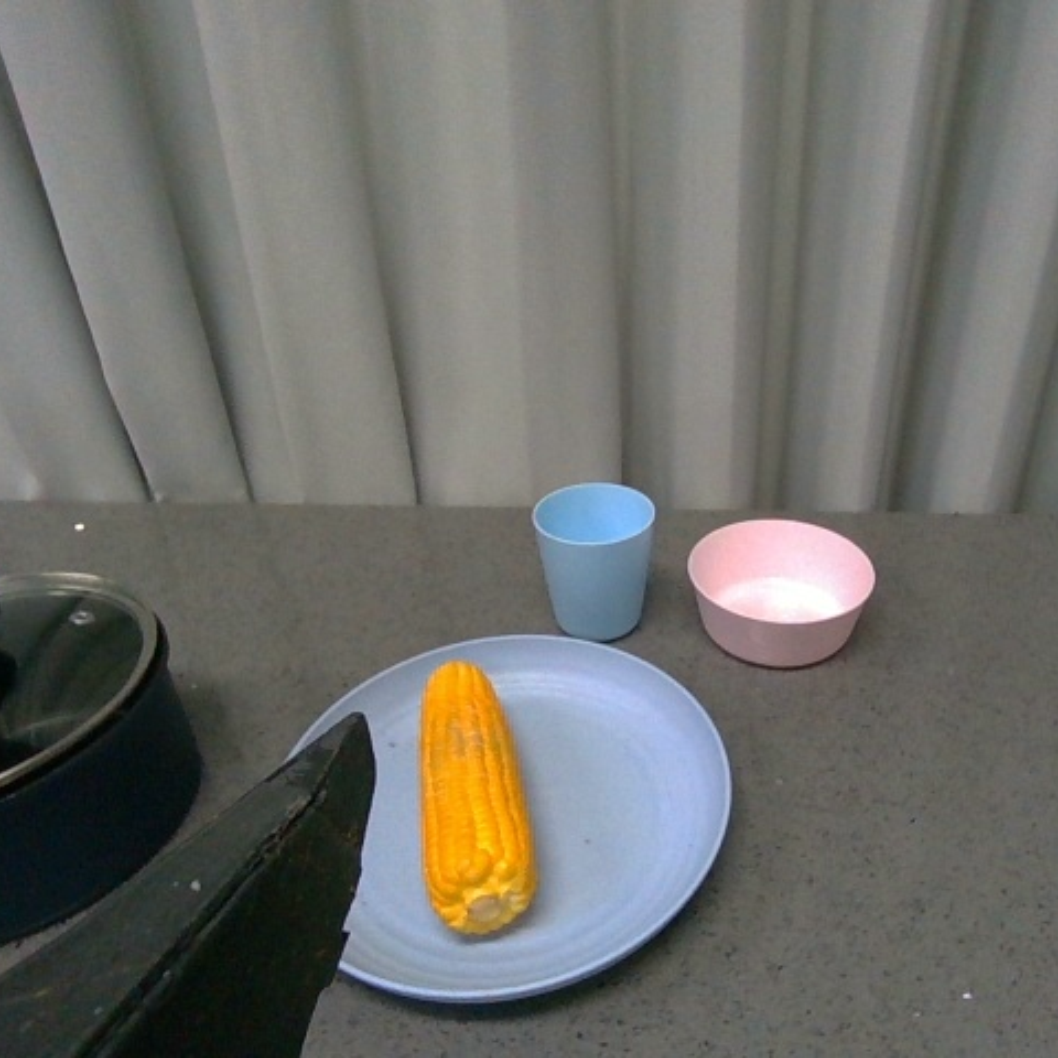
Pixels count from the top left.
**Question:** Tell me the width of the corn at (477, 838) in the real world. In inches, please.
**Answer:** 1.8 in.

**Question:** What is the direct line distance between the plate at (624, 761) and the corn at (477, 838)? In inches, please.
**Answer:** 4.6 in.

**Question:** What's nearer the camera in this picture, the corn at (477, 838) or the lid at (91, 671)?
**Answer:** The corn.

